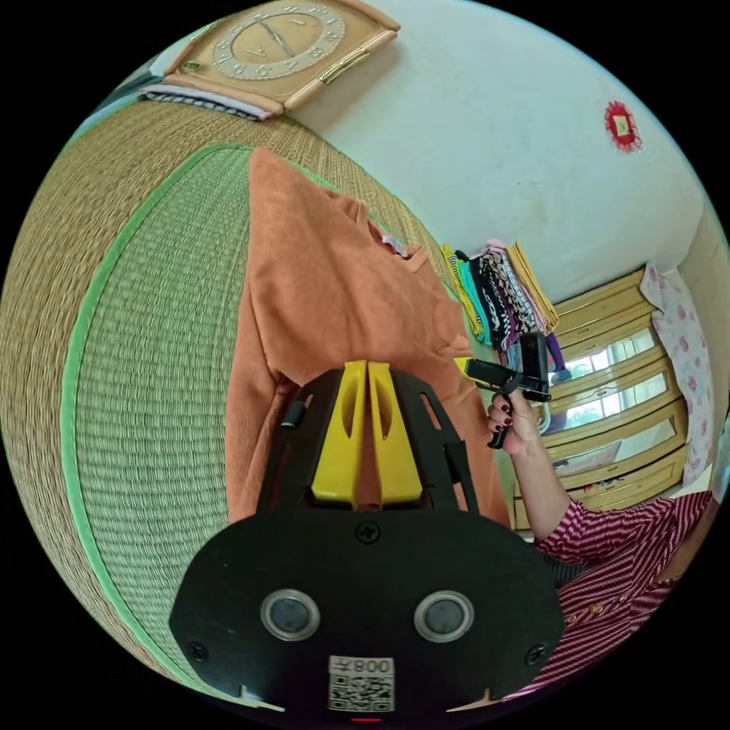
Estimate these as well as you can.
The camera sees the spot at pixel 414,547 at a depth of 4.3 cm.
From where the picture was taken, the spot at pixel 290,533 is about 4.5 cm away.
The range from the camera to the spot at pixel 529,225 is 77.0 cm.
